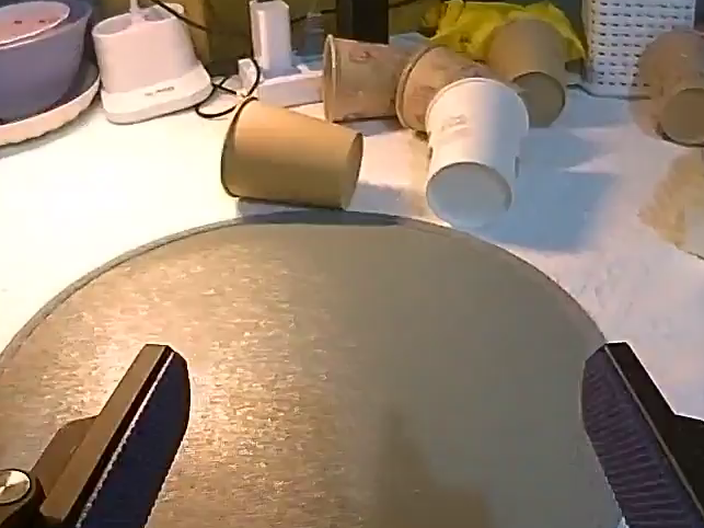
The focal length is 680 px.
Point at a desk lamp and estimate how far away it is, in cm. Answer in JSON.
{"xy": [143, 70], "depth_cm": 56.3}
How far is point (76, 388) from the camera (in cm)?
28.5
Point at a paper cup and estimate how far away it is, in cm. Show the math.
Position in the image: (291, 155)
Edges: (224, 143), (358, 177)
Apparent size = √((358 - 224)² + (177 - 143)²) = 138 px
True size ≈ 8.6 cm
Depth = focal length · true size / apparent size = 680 · 8.6 / 138 = 42.4 cm
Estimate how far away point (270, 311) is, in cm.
33.6
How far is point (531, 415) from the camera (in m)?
0.276
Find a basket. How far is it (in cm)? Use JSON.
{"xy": [638, 26], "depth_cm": 53.4}
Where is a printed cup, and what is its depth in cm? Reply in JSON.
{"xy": [474, 149], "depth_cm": 38.8}
